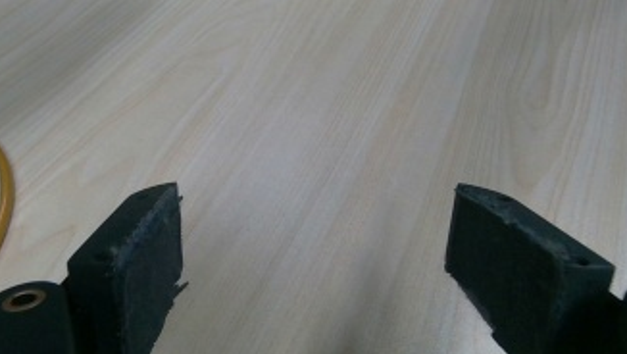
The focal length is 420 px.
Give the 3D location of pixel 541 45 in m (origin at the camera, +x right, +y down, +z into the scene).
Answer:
(0.127, -0.074, 0.245)

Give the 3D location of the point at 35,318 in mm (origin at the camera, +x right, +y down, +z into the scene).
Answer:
(-41, 21, 58)

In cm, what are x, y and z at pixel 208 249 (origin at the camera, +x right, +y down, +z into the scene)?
(-4.3, 2.9, 16.7)

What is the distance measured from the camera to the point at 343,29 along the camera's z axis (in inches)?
10.03

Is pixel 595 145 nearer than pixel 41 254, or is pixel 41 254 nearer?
pixel 41 254

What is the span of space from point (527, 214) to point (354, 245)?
8.8 cm

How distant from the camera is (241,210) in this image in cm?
17.8

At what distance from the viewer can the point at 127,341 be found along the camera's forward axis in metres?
0.067

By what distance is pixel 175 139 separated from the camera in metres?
0.202

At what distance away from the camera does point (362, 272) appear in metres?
0.162

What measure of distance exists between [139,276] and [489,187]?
156 millimetres

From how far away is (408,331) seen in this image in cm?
14.9

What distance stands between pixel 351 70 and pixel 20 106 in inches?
7.21

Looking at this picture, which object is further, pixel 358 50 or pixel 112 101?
pixel 358 50

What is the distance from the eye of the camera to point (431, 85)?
0.738 feet

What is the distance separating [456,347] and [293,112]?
0.420 ft

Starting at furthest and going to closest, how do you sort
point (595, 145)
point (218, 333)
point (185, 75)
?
point (185, 75) > point (595, 145) > point (218, 333)

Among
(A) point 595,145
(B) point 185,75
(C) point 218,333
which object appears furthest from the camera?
(B) point 185,75

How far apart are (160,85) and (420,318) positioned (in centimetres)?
17.6

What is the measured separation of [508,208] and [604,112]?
16.4cm

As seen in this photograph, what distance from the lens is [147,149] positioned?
0.199 meters

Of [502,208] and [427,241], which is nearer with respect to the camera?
[502,208]

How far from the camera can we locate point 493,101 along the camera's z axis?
21.8 cm
